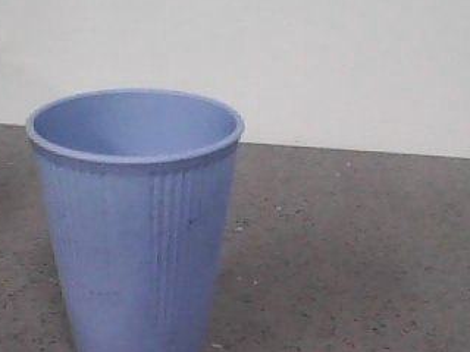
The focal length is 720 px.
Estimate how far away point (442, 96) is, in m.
0.517
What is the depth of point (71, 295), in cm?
28.4
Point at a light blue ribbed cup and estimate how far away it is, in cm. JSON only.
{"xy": [134, 160], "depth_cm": 23.6}
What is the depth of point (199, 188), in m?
0.250
